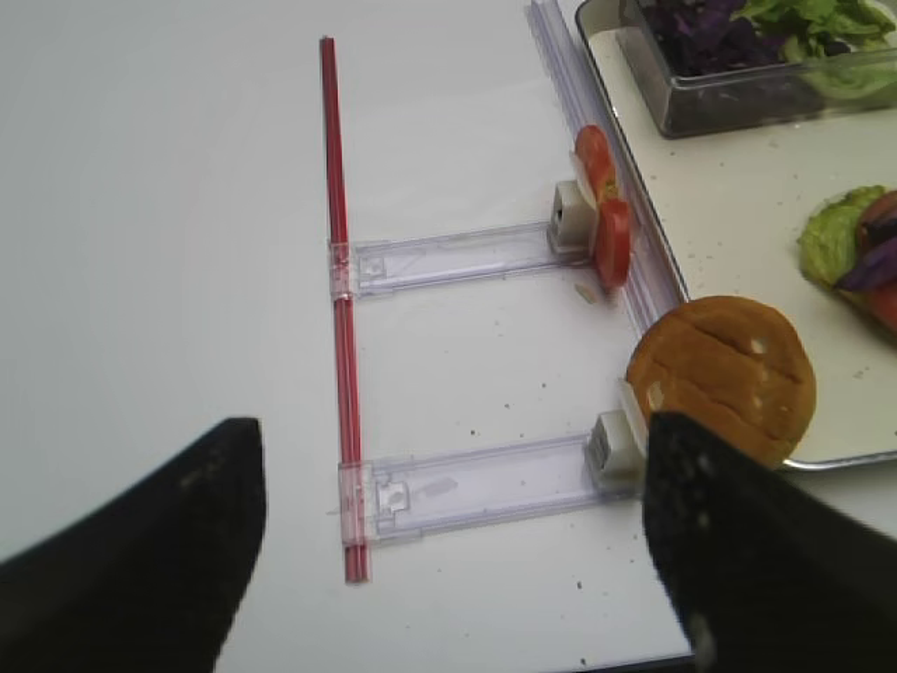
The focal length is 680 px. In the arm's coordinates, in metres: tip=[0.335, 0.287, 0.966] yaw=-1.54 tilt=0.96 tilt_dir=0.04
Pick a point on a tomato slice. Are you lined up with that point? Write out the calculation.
Tomato slice: at (614, 237)
Spot straight below the gripper: (459, 640)
Error right in the picture: about 0.081 m
Error up in the picture: about 0.175 m
Picture right, in the arm's axes = (cos(yaw), sin(yaw)) = (cos(-1.54), sin(-1.54)) = (0.031, -1.000)
Picture up, in the arm's axes = (-sin(yaw), cos(yaw)) = (1.000, 0.031)
Move = error right * picture right + error up * picture up = 0.081 * (0.031, -1.000) + 0.175 * (1.000, 0.031) = (0.178, -0.076) m
Goal = tip + move = (0.335, 0.287) + (0.178, -0.076) = (0.513, 0.211) m
Length of the move = sqrt(0.178^2 + (-0.076)^2) = 0.194 m
Lined up (within 0.02 m)? 0.194 >= 0.02, so no
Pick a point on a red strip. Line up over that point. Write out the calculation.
Red strip: at (344, 316)
Spot straight below the gripper: (459, 640)
Error right in the picture: about -0.063 m
Error up in the picture: about 0.167 m
Picture right, in the arm's axes = (cos(yaw), sin(yaw)) = (cos(-1.54), sin(-1.54)) = (0.031, -1.000)
Picture up, in the arm's axes = (-sin(yaw), cos(yaw)) = (1.000, 0.031)
Move = error right * picture right + error up * picture up = -0.063 * (0.031, -1.000) + 0.167 * (1.000, 0.031) = (0.165, 0.068) m
Goal = tip + move = (0.335, 0.287) + (0.165, 0.068) = (0.500, 0.355) m
Length of the move = sqrt(0.165^2 + 0.068^2) = 0.178 m
Lined up to begin with (within 0.02 m)? 0.178 >= 0.02, so no
